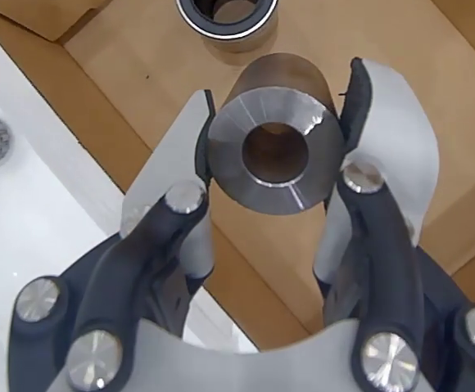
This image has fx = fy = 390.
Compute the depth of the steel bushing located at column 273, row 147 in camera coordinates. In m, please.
Roughly 0.114 meters
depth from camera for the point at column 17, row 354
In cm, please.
Roughly 7.5 centimeters
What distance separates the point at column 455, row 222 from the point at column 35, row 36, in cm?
Roughly 28.9 centimeters
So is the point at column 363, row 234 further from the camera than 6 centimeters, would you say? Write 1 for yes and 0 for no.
1
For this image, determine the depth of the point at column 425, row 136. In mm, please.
Roughly 93 millimeters
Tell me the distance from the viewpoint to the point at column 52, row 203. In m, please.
Roughly 0.286 meters
